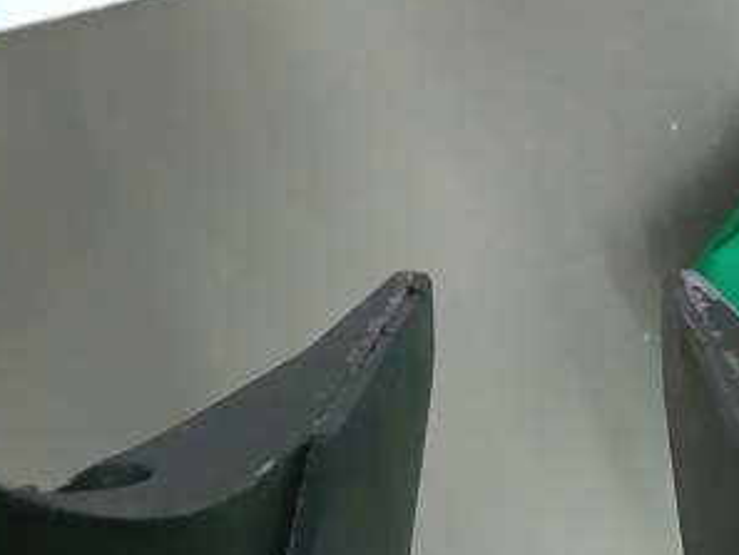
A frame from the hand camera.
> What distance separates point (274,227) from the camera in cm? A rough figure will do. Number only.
39
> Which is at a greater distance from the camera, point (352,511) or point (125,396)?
point (125,396)
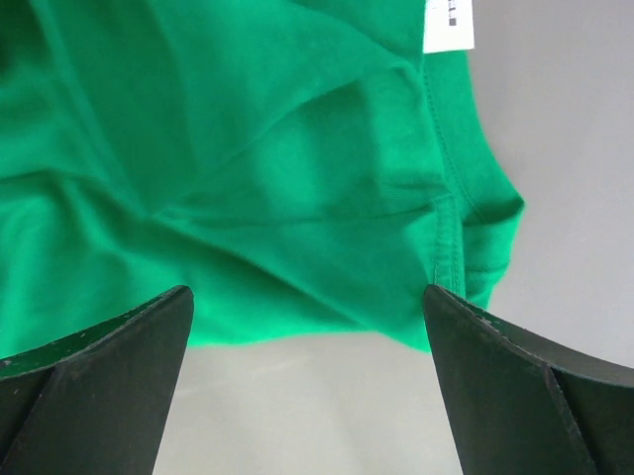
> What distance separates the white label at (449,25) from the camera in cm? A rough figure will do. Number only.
13
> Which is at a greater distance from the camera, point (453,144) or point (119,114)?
point (453,144)
